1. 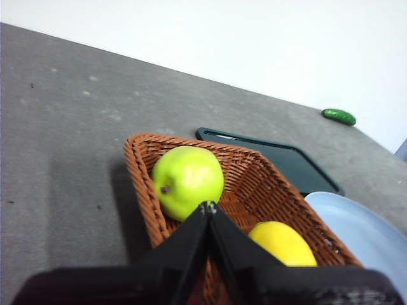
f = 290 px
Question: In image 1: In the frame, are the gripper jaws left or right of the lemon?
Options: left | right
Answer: left

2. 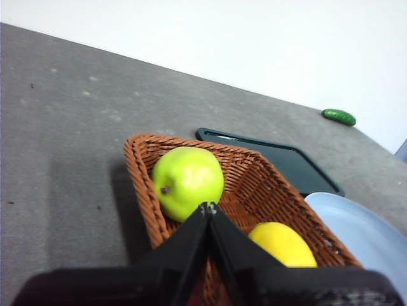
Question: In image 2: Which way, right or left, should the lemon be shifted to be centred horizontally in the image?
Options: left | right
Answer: left

